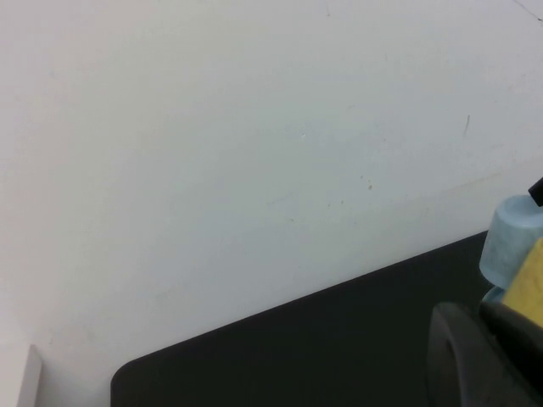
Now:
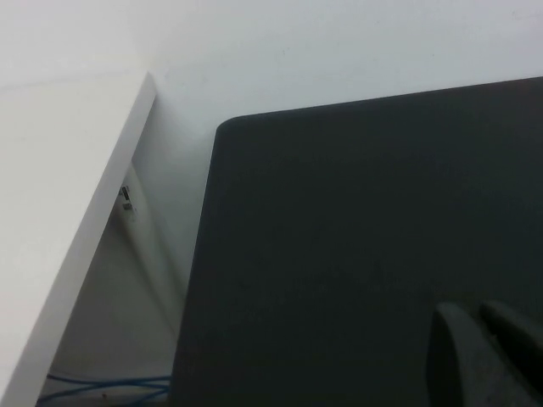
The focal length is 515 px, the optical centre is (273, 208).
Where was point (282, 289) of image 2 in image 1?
out of view
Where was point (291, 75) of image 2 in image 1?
[178, 314]
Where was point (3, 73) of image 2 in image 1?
out of view
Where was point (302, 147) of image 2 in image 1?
[201, 391]
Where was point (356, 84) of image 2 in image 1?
[241, 307]
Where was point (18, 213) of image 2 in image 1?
out of view
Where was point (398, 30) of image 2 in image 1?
[266, 258]
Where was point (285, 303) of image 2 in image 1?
out of view
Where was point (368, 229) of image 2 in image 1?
out of view
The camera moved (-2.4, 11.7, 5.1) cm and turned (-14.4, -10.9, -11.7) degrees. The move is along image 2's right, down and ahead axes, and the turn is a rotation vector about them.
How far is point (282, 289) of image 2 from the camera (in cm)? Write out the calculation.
In image 1: out of view, so can't triangulate
Depth by eye: about 42.8 cm
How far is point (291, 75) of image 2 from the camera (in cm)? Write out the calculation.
In image 1: (178, 314)
Lens distortion: small
Without the rotation = (178, 314) rotated by (14.4, 10.9, 11.7) degrees = (272, 172)
Shift in y = 172 - 75 = 97 px
Pixels from centre = 172 - 208 = -36 px
Depth = (focal length * move down - pixels from centre * move ahead) / shift = (515 * 11.7 - (-36) * 5.1) / 97 = (6025.5 - (-183.6)) / 97 = 6209.1 / 97 = 64.0 cm
